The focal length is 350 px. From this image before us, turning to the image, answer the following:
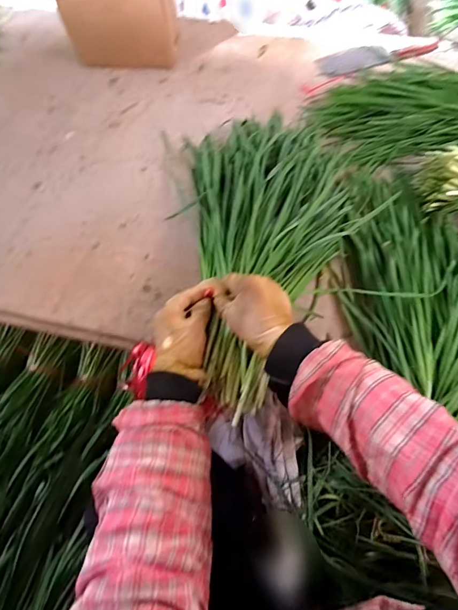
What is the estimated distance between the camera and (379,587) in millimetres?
523

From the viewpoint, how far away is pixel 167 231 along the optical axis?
59.0 cm

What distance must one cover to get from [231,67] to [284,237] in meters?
0.58

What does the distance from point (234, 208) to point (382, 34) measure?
1113 millimetres

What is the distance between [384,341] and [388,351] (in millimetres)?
15

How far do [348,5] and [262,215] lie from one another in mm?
1167

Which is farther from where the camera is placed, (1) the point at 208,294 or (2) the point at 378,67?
(2) the point at 378,67

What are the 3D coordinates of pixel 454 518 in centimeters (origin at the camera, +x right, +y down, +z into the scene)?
(16.2, 15.3, 25.1)

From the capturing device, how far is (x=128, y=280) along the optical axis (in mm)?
558

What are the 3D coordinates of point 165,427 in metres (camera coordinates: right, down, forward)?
(-0.064, 0.123, 0.363)

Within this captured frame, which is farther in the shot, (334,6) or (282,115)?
(334,6)

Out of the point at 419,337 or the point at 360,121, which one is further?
the point at 360,121

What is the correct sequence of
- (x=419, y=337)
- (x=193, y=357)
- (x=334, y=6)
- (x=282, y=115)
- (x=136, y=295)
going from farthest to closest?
(x=334, y=6) → (x=282, y=115) → (x=136, y=295) → (x=419, y=337) → (x=193, y=357)

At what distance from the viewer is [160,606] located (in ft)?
0.95

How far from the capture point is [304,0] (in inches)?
45.38

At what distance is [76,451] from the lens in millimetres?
609

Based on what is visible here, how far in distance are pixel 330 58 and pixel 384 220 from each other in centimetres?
49.8

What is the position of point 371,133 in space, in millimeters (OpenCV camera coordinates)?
(277, -334, 647)

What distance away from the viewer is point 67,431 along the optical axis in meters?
0.63

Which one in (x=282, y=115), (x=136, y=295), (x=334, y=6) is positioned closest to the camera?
(x=136, y=295)

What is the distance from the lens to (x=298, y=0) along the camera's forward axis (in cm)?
115.6

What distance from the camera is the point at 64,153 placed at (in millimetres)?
696

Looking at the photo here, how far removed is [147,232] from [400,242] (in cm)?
41.2
